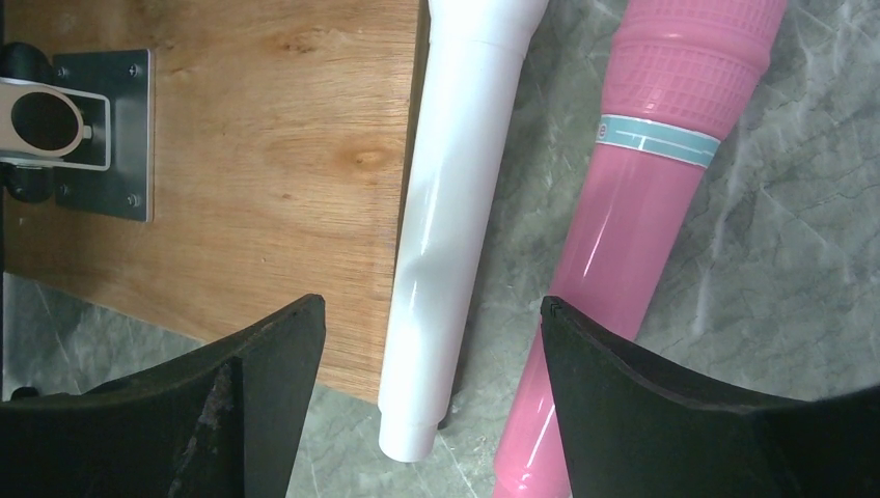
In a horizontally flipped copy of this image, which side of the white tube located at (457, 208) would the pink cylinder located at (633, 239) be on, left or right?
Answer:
left
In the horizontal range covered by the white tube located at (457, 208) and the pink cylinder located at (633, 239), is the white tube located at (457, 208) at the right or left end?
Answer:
left
